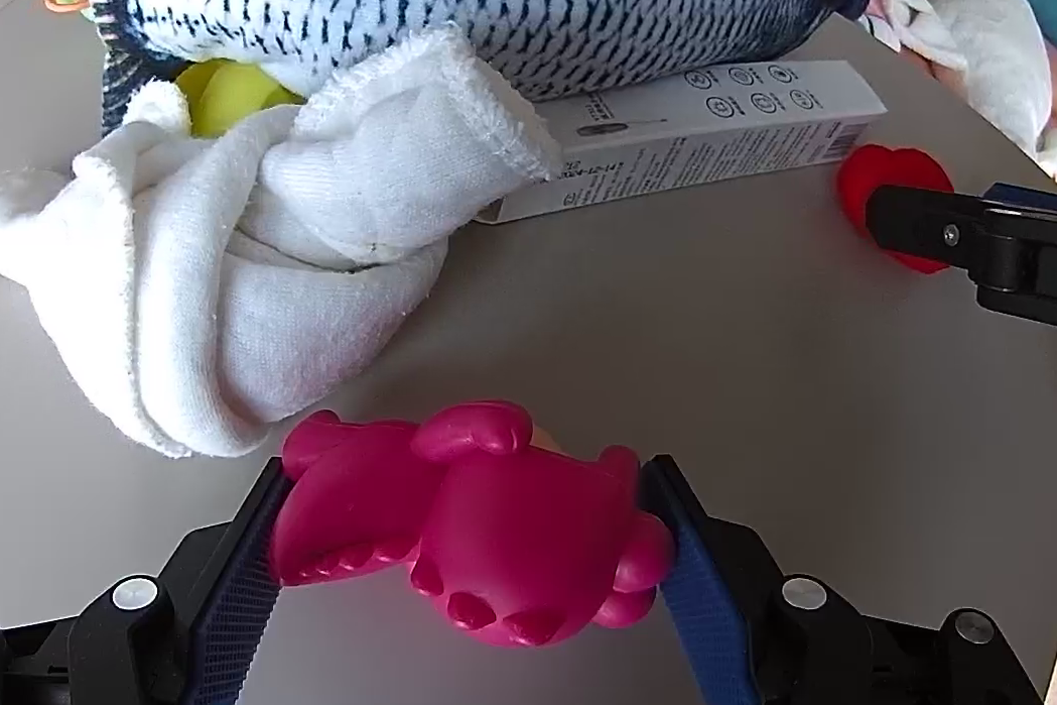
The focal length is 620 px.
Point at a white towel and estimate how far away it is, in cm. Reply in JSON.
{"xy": [205, 284], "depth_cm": 9.5}
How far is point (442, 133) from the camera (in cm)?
8.0
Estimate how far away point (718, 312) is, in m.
0.15
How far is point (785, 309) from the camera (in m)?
0.16
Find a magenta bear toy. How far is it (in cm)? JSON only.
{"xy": [529, 544], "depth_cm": 8.7}
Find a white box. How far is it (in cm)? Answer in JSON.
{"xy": [724, 121], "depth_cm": 15.1}
